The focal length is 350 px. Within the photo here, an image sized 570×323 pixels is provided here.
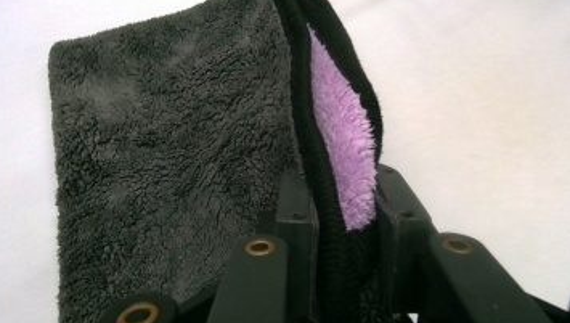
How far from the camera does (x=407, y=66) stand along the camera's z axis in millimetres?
235

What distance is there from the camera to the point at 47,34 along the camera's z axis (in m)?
0.234

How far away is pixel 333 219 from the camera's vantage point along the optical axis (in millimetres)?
87

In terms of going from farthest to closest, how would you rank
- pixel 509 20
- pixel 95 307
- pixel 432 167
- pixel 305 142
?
pixel 509 20 > pixel 432 167 > pixel 95 307 > pixel 305 142

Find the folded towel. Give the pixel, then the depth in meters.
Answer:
(159, 148), 0.183 meters

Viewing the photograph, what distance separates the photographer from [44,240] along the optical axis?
0.170m

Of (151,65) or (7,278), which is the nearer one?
(7,278)

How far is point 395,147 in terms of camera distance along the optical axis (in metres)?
0.204

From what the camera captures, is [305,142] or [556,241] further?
[556,241]

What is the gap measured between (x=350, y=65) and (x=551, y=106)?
0.192 metres

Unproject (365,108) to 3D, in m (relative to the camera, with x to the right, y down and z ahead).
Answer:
(0.024, -0.016, 0.103)

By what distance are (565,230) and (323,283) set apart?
17.5 centimetres

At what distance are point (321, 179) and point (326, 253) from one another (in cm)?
1.9

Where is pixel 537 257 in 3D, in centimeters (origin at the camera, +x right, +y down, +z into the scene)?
(13.2, 5.1, 17.4)

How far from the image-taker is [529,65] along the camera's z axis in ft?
0.791

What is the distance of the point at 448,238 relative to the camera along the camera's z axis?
71 mm

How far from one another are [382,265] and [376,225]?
0.011 m

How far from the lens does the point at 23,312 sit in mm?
155
